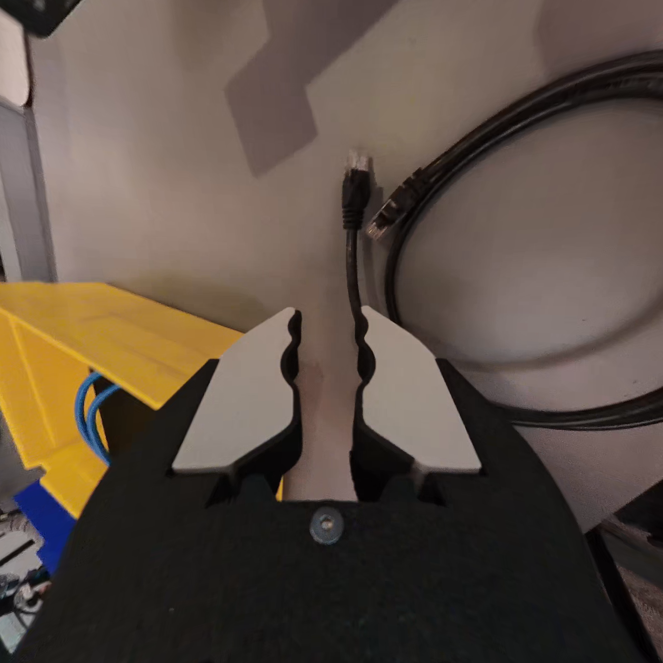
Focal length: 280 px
Between the surface at (618, 167) and the surface at (348, 59), what's closest to the camera?
The surface at (618, 167) is nearer the lens.
Between the surface at (524, 454) and the surface at (654, 309), what's closest to the camera?
The surface at (524, 454) is nearer the lens.
Between the surface at (439, 514) and the surface at (395, 139), what's closest to the camera?
The surface at (439, 514) is nearer the lens.
What distance is the surface at (606, 227) from the camera at?
Somewhere near 117 mm.
How far is the surface at (606, 227) from the surface at (618, 167)?
roughly 22 mm
What is the direct line distance between the surface at (395, 139) and the surface at (654, 309)?
Estimated: 139 mm.
Can you estimate how far the surface at (524, 454) is from the surface at (348, 59)?
That's roughly 191 mm.
